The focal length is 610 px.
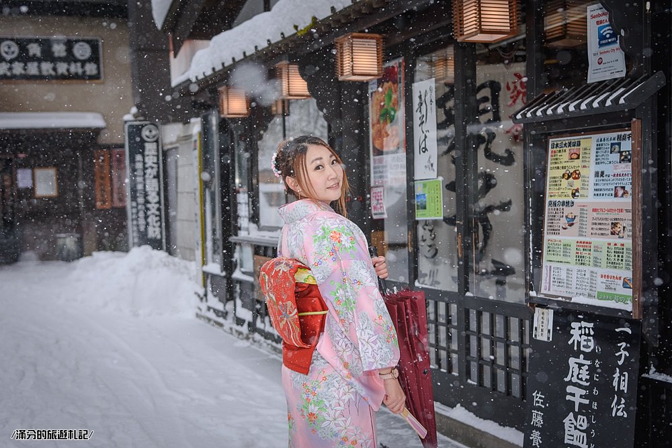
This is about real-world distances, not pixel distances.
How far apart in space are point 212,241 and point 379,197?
237 inches

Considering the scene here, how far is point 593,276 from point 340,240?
2260 millimetres

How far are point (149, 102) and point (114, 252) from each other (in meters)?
8.97

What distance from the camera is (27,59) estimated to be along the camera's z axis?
856 inches

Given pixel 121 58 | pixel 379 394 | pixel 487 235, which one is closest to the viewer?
pixel 379 394

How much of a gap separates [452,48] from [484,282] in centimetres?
241

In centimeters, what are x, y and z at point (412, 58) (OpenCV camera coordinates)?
(84, -182, 671)

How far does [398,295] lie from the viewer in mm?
3336

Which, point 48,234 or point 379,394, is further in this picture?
point 48,234

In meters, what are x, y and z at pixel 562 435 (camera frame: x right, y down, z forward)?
(1.65, 1.54, 4.46)

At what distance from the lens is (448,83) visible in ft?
21.0

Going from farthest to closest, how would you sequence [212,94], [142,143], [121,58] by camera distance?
[121,58]
[142,143]
[212,94]

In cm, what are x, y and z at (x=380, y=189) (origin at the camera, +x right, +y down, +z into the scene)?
(54, -43, 752)

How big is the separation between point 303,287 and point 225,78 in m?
7.73

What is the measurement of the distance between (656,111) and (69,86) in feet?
73.3

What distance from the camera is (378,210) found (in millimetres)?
7602

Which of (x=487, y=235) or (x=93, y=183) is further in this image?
(x=93, y=183)

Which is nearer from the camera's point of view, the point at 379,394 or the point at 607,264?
the point at 379,394

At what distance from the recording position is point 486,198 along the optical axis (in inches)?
250

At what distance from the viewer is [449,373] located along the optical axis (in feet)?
20.9

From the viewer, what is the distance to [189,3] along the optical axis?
13141 mm

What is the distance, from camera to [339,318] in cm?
312

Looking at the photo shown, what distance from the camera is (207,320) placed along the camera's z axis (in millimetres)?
12750
